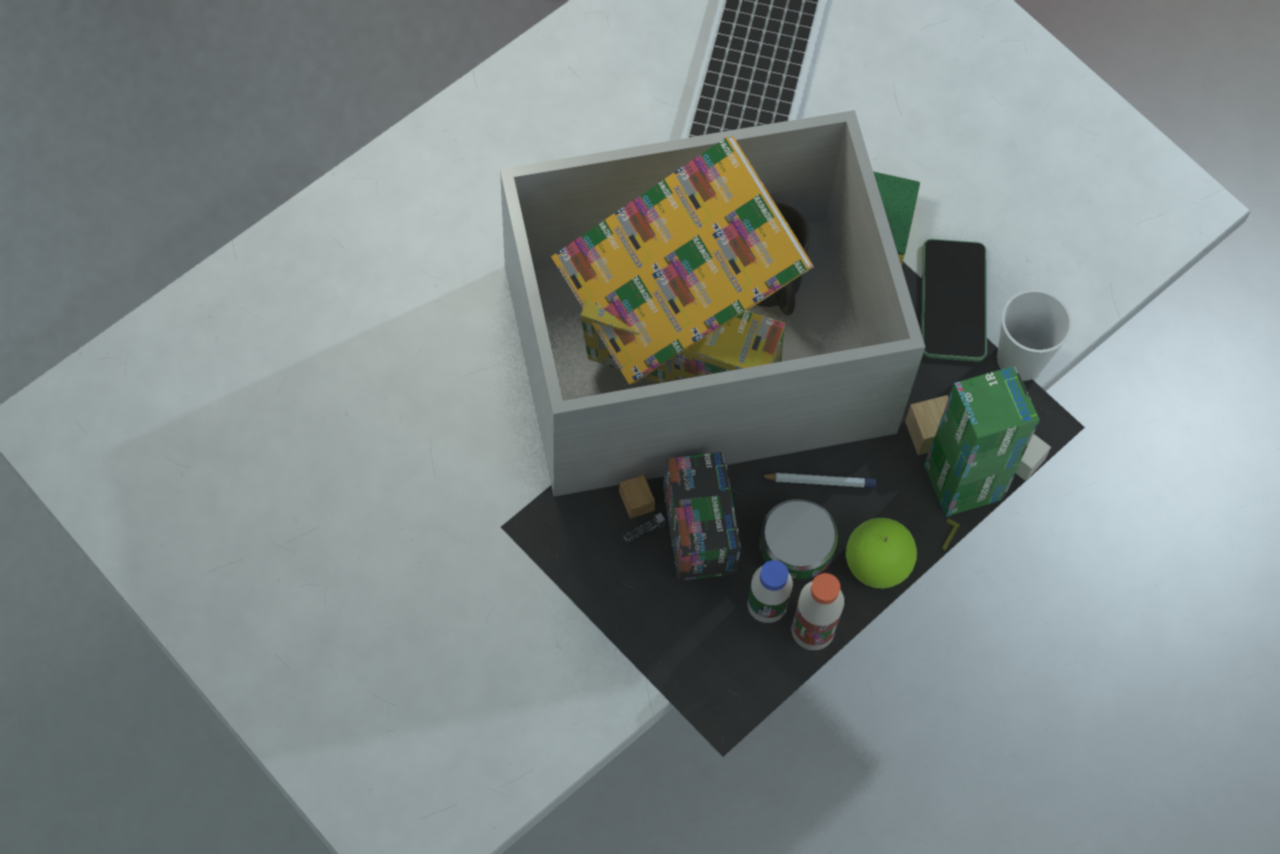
From the camera's point of view, is the spot at pixel x=1083, y=127 or the bottle located at x=818, y=612 farther away?
The spot at pixel x=1083, y=127.
Distance, the cup located at x=1032, y=331 to the bottle located at x=818, y=612?
About 0.47 m.
Camera-to-phone located at x=954, y=299 range?
About 2.64 m.
What's the distance from my viewpoint to the cup located at x=1032, y=331?
About 2.61 m.
does the spot at pixel x=940, y=259 exceed 6 m in distance from the camera
Yes or no?
No.
Depth to the spot at pixel x=669, y=136, please.
About 2.73 m.
Please report the distance between the lens and the spot at pixel x=444, y=838.
About 2.36 m.
